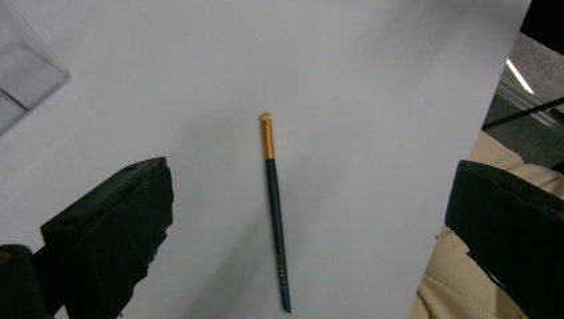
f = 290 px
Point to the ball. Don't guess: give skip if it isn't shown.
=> skip
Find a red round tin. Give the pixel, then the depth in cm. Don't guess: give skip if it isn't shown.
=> skip
